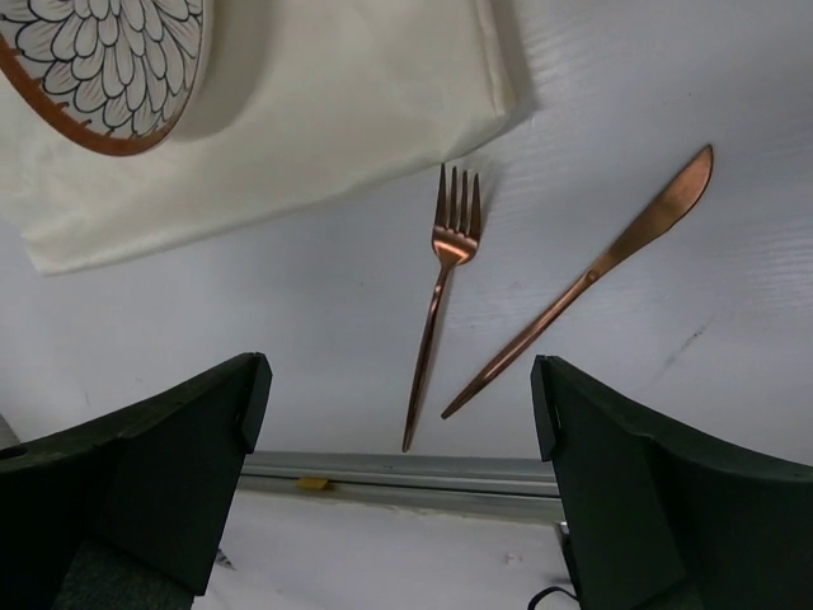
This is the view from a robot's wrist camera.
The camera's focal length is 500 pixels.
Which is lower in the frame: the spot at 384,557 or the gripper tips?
the spot at 384,557
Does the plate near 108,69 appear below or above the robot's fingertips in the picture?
above
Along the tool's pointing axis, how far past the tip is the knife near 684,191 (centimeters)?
9.4 centimeters
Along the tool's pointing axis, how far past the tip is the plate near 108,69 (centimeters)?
23.5 centimeters
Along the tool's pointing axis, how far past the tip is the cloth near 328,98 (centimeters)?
16.9 centimeters
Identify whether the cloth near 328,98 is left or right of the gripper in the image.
left
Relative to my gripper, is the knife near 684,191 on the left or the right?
right
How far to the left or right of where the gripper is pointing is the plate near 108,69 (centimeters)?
left: 19.5 centimeters
